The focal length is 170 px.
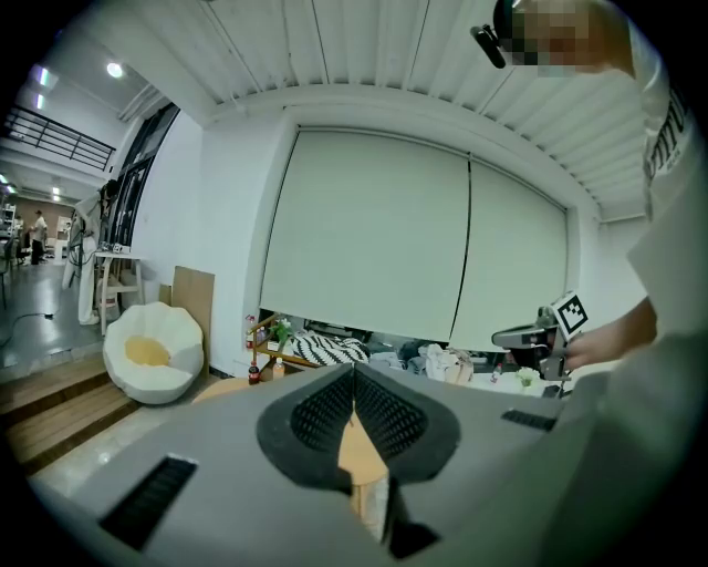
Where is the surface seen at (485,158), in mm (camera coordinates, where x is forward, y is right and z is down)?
(1241, 1375, -1325)

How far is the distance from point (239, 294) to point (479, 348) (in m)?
2.245

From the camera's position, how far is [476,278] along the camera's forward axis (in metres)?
1.337

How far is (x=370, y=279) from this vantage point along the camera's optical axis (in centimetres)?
136.0

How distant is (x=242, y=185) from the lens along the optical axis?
45.41 inches

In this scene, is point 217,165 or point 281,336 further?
point 217,165

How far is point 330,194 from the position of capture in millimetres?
1337

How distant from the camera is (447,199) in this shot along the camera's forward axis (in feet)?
4.291

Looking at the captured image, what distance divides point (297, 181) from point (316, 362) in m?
1.498

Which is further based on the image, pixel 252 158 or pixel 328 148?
pixel 328 148

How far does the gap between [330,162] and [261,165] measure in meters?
0.606

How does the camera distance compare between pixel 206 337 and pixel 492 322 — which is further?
pixel 492 322

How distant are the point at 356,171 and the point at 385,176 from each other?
0.259 meters

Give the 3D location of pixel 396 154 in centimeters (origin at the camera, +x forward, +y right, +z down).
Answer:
(129.6, 39.0, -120.6)

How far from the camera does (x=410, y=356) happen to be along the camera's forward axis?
1545 millimetres

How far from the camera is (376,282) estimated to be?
1.360 meters

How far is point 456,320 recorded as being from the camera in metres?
1.362

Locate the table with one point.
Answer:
[227,389]
